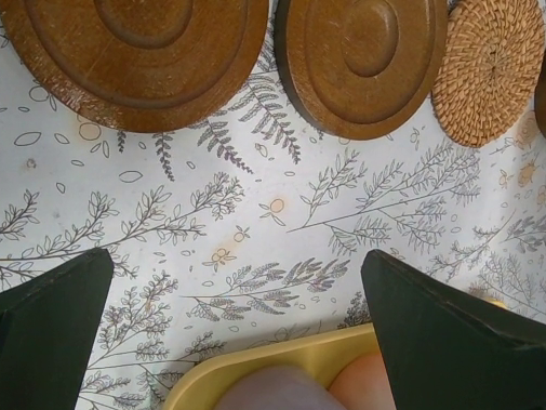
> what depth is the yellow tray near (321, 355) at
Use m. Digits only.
0.280
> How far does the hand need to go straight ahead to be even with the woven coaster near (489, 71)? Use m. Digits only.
0.160
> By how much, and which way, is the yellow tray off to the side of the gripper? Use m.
right 0.054
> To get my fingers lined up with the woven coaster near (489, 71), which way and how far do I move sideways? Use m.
right 0.164
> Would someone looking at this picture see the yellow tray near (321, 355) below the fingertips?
yes
